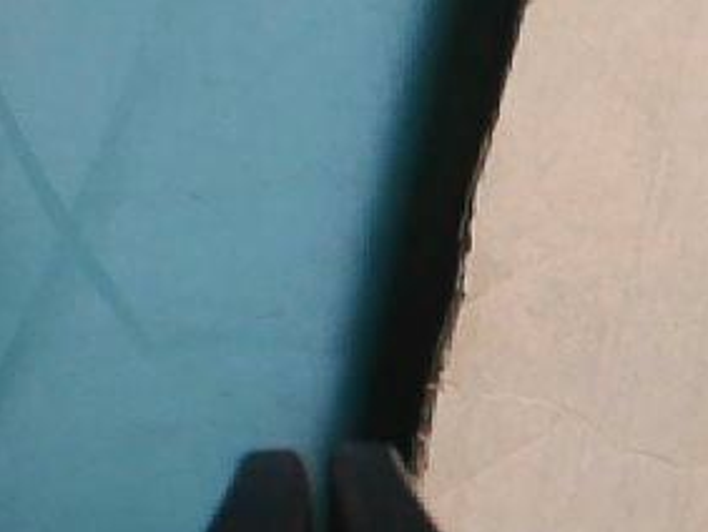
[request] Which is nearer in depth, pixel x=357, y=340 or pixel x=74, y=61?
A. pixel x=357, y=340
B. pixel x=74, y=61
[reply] B
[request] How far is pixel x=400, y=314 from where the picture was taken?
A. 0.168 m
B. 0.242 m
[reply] B
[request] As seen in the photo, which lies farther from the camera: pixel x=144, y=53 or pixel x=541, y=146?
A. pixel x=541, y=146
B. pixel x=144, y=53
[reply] A
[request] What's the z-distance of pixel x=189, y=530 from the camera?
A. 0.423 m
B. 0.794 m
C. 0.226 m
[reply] C
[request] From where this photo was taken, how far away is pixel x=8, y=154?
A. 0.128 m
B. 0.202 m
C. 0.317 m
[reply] B
